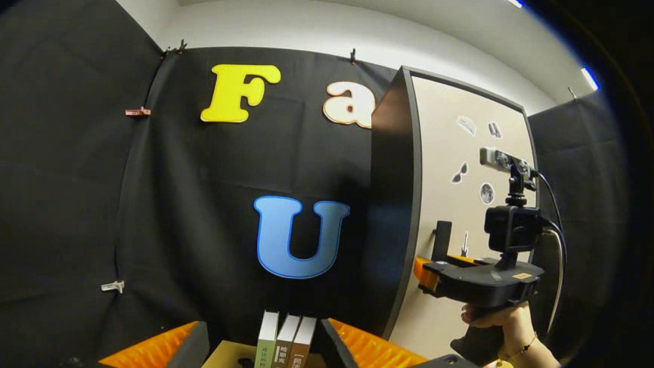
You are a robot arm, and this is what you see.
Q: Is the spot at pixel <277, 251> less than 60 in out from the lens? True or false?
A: true
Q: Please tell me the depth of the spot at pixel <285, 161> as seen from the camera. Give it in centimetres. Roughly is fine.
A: Maybe 85 cm.
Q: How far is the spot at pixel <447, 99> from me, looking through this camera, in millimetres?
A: Approximately 477 mm.
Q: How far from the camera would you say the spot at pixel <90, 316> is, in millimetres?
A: It's about 345 mm away.
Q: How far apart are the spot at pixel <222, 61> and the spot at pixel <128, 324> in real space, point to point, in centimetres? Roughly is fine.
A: Somewhere around 128 cm.
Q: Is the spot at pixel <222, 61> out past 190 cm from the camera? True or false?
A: false
